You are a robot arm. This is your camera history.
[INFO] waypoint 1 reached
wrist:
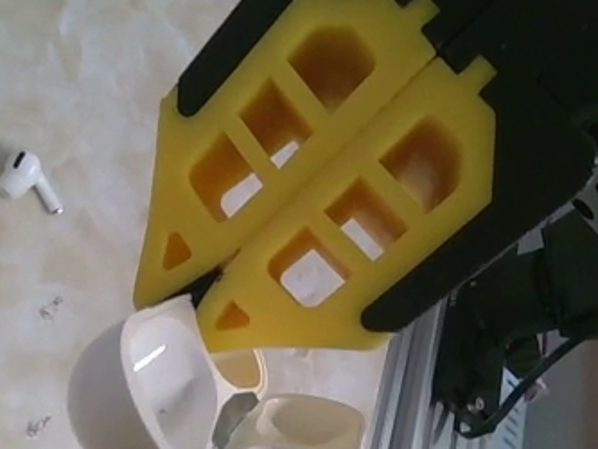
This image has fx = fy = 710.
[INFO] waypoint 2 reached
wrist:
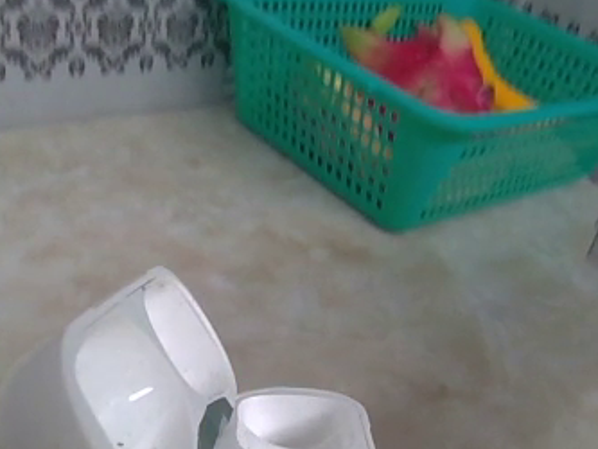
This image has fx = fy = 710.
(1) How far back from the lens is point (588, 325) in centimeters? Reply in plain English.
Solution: 46.6 centimetres from the camera.
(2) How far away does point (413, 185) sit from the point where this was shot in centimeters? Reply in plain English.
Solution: I'd estimate 47.6 centimetres.
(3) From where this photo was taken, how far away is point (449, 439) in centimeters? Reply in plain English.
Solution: Roughly 34.5 centimetres from the viewpoint.
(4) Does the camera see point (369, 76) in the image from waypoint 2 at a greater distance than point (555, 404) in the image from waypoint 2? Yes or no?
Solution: Yes
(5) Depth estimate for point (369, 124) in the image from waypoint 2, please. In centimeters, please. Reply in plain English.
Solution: Roughly 48.0 centimetres.
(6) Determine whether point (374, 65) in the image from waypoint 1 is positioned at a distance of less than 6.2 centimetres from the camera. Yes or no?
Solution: No
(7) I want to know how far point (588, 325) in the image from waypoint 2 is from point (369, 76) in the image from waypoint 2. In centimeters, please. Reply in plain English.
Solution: Approximately 21.7 centimetres.
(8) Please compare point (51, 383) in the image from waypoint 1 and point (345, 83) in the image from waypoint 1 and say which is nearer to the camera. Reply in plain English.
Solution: Point (345, 83) in the image from waypoint 1 is the nearer one.
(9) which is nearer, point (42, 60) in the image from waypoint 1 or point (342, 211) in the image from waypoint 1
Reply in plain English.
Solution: It looks like point (342, 211) in the image from waypoint 1 is nearer.
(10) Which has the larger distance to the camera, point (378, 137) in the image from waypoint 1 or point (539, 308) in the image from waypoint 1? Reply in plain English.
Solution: That would be point (539, 308) in the image from waypoint 1.
